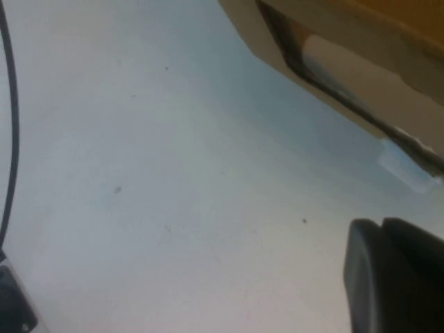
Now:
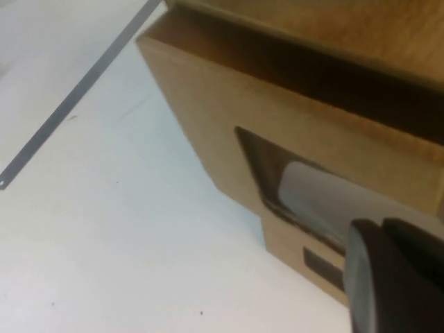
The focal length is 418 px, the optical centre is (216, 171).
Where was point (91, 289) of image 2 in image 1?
[203, 61]
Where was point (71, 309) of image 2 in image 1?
[185, 75]
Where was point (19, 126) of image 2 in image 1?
out of view
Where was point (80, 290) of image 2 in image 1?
[191, 62]
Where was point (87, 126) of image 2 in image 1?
out of view
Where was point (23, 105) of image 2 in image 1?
out of view
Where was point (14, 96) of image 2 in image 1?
out of view
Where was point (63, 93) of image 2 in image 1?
out of view
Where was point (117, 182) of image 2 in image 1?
out of view
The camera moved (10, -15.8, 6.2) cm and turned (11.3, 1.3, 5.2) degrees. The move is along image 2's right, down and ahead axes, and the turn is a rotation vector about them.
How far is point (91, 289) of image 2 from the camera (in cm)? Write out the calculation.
Match in image 1: (203, 61)
Lens distortion: small
Corrected for the turn = (203, 61) rotated by (-11.3, -1.3, -5.2) degrees = (188, 148)
Shift in y = 148 - 289 = -141 px
Pixels from centre = 148 - 171 = -23 px
Depth = (focal length * move down - pixels from centre * move ahead) / shift = (418 * (-15.8) - (-23) * 6.2) / (-141) = (-6604.4 - (-142.6)) / (-141) = -6461.8 / (-141) = 45.8 cm
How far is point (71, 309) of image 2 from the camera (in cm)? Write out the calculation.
Match in image 1: (185, 75)
Lens distortion: small
Corrected for the turn = (185, 75) rotated by (-11.3, -1.3, -5.2) degrees = (172, 162)
Shift in y = 162 - 309 = -147 px
Pixels from centre = 162 - 171 = -9 px
Depth = (focal length * move down - pixels from centre * move ahead) / shift = (418 * (-15.8) - (-9) * 6.2) / (-147) = (-6604.4 - (-55.8)) / (-147) = -6548.6 / (-147) = 44.5 cm
